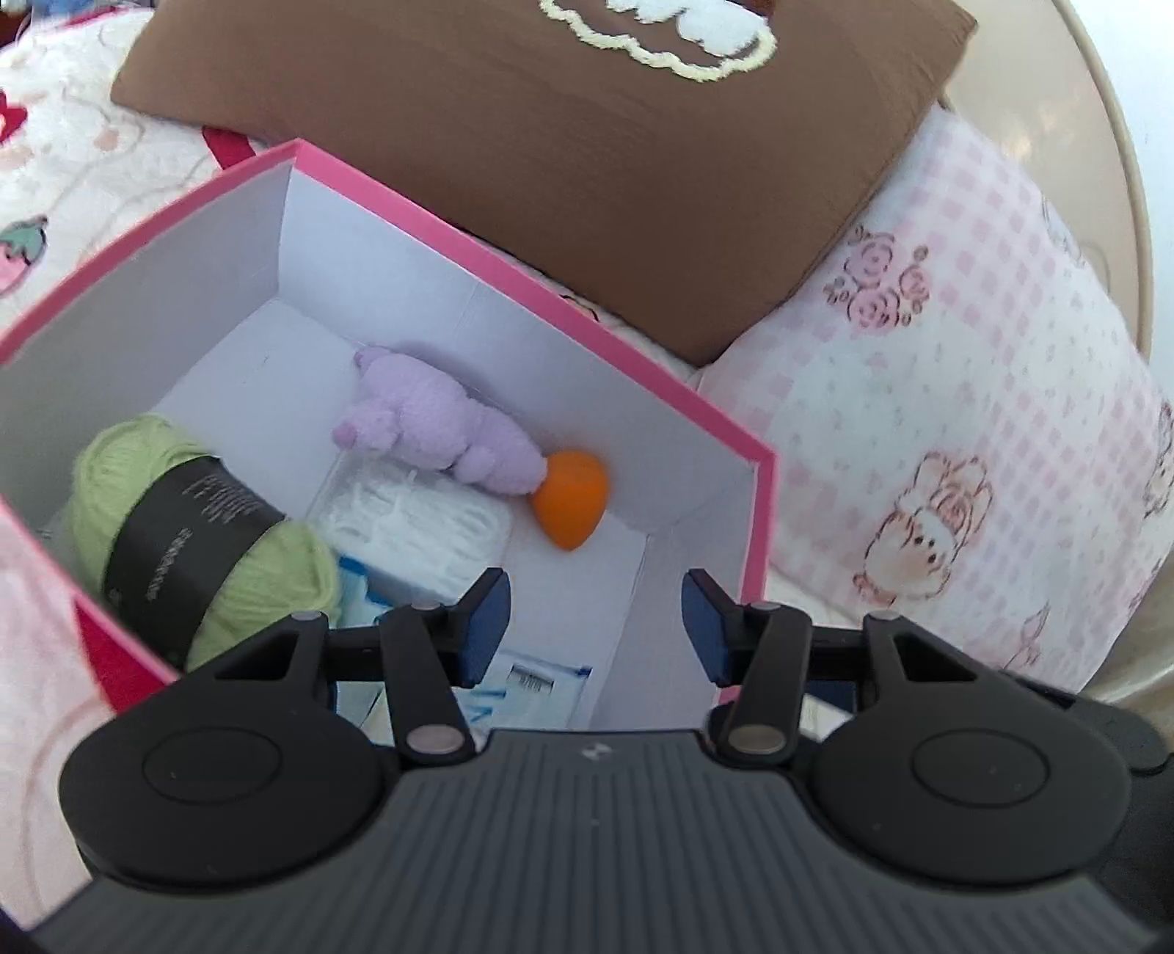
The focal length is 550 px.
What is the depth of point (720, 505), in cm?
27.6
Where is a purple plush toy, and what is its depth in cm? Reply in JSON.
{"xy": [413, 412], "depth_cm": 23.0}
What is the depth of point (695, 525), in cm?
29.0
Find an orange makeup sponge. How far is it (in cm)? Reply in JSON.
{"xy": [569, 505], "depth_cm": 28.0}
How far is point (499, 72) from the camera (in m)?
0.291
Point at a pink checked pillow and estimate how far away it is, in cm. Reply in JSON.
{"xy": [963, 415], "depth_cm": 33.6}
